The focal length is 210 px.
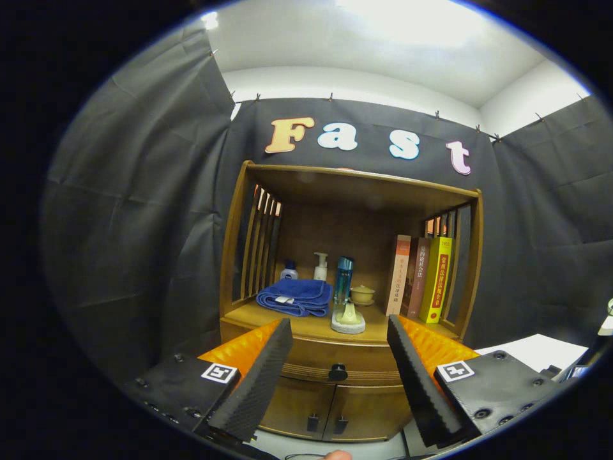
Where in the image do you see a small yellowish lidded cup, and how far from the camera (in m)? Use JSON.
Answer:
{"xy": [363, 294], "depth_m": 0.641}

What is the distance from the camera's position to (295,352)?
37.9cm

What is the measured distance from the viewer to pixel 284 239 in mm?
807

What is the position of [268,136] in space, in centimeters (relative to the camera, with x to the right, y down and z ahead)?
(-26.3, -68.1, 120.2)

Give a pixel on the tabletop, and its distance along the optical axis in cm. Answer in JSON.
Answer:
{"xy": [313, 327], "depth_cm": 43.8}

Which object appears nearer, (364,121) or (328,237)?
(328,237)

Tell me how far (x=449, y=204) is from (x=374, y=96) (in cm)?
143.4

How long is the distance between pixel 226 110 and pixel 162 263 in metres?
1.186

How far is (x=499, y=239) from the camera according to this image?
95.4 centimetres

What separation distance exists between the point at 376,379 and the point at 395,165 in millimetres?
1190

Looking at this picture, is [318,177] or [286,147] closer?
[318,177]

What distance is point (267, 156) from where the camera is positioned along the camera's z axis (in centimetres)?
116.8

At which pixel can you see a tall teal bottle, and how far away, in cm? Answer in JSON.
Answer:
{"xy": [343, 280], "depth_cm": 69.0}

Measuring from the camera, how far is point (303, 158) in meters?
1.144

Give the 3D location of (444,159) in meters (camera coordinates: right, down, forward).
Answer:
(0.892, -0.560, 1.094)

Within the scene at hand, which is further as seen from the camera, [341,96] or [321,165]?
[341,96]

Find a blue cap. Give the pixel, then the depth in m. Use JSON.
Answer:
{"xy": [288, 270], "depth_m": 0.742}

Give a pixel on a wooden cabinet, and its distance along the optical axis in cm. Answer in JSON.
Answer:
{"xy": [345, 357], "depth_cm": 36.0}

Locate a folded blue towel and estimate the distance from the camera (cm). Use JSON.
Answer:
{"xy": [295, 296], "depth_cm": 53.3}

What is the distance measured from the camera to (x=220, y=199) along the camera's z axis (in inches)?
45.45

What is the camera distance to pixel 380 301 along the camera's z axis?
2.306 ft

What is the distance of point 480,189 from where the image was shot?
103.5cm

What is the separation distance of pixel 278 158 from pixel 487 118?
213.9 centimetres
